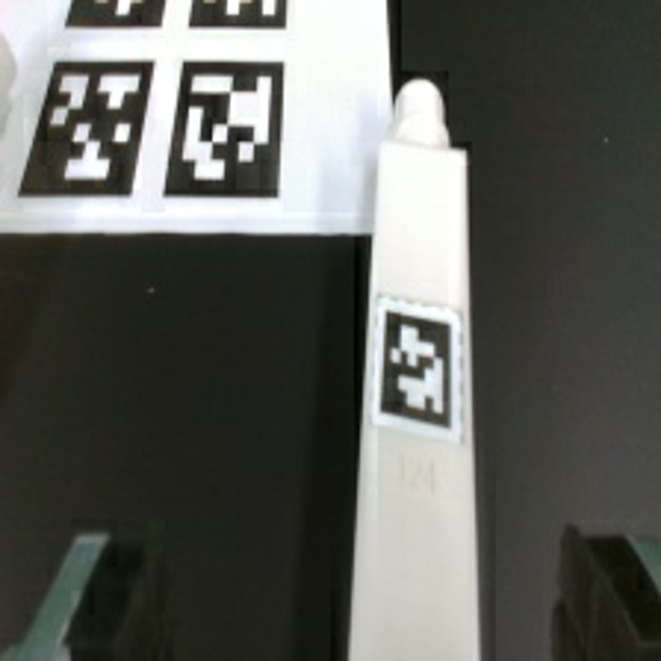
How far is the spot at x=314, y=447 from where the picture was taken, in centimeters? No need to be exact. The camera is 16 cm from the spot at x=314, y=447.
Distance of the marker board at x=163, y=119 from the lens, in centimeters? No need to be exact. About 21 cm.
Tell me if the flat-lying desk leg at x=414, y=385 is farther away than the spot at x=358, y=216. no
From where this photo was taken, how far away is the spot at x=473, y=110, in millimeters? 215 mm from the camera.
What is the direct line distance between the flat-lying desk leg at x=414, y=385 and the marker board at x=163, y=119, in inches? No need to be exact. About 6 in.
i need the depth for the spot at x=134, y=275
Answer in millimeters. Approximately 184 mm.
